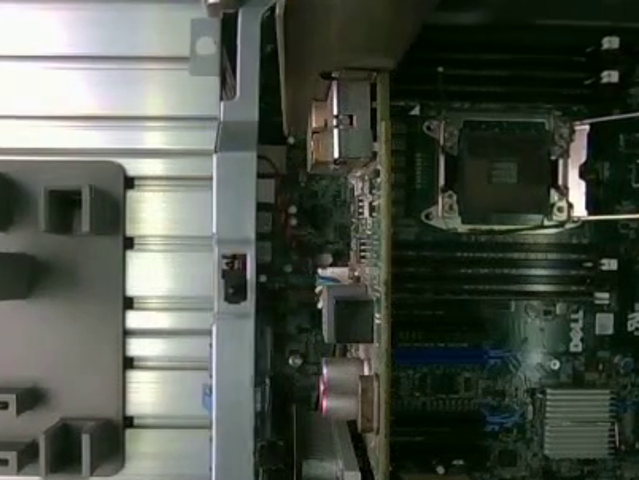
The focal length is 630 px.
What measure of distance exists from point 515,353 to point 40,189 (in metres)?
0.327

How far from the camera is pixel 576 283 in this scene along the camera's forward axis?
0.404 metres

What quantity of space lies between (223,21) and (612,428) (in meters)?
0.339

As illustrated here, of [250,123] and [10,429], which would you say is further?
[10,429]

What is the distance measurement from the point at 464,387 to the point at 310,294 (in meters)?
0.115

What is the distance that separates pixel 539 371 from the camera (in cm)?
40.2

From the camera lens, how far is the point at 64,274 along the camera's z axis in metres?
0.406

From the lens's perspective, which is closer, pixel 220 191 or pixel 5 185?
pixel 220 191

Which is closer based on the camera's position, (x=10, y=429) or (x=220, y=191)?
(x=220, y=191)

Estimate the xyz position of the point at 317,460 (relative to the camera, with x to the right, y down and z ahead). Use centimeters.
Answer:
(0.0, 4.3, 12.0)

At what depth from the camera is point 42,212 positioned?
0.368m

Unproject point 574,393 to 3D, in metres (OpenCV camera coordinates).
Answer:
(0.162, 0.098, 0.398)

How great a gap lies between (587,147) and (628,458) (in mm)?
202

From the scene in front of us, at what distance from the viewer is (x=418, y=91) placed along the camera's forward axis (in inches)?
15.93

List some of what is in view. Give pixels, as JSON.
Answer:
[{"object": "gpu", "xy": [363, 210]}]

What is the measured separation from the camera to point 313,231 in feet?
1.308

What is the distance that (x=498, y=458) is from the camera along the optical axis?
398 mm

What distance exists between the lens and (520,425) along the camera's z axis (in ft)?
1.312
